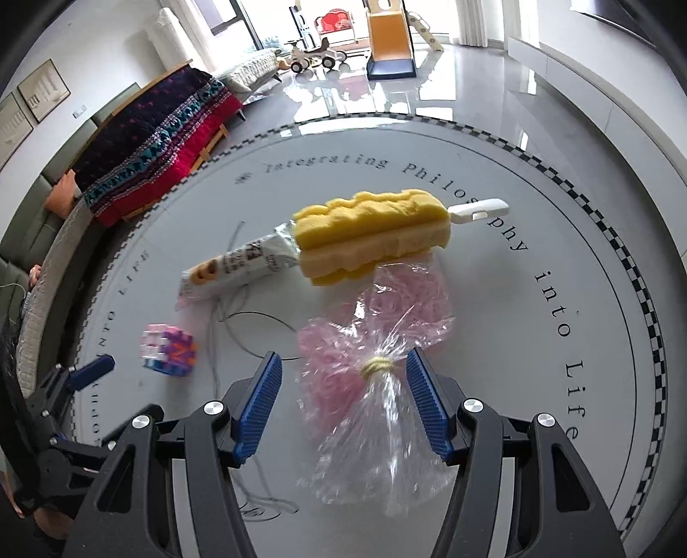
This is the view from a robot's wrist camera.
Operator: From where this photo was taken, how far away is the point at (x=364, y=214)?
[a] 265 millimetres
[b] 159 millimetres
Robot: b
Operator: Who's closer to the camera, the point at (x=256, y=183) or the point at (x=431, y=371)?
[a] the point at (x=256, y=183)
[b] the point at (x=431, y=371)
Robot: b
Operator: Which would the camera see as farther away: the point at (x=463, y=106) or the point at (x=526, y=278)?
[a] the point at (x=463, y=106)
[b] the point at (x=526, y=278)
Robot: a
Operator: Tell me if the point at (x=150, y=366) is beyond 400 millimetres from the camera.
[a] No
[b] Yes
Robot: a
